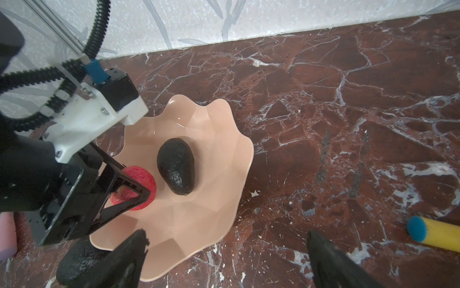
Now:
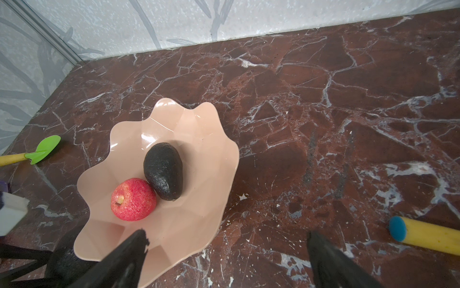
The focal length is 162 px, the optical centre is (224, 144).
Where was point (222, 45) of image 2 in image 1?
[233, 45]
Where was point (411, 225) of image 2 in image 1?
[432, 225]
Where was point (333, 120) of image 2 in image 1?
[347, 119]
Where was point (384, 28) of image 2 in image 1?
[399, 28]
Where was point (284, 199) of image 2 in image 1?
[297, 196]
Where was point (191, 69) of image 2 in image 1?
[202, 68]
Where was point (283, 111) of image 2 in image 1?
[295, 109]
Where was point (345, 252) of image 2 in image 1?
[360, 251]
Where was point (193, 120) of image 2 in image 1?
[206, 117]
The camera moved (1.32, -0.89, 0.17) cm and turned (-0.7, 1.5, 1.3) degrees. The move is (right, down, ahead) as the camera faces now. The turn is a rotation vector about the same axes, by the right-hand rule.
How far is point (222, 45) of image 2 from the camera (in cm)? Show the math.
Same point in image 1: (233, 45)
Lens distortion: small, but non-square pixels can throw off triangulation
Estimated depth ≈ 44.7 cm
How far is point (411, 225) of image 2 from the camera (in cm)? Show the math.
Same point in image 1: (432, 225)
Lens distortion: small, but non-square pixels can throw off triangulation
Estimated depth ≈ 17.3 cm
